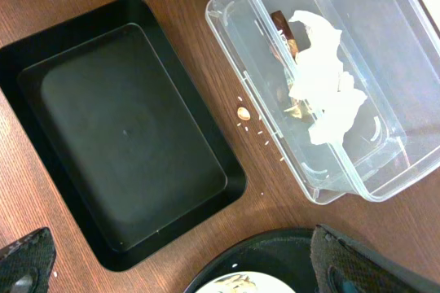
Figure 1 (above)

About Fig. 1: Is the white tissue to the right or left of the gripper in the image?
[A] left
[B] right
[B] right
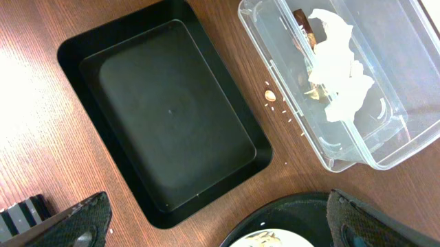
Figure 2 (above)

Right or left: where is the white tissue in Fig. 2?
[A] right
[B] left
[A] right
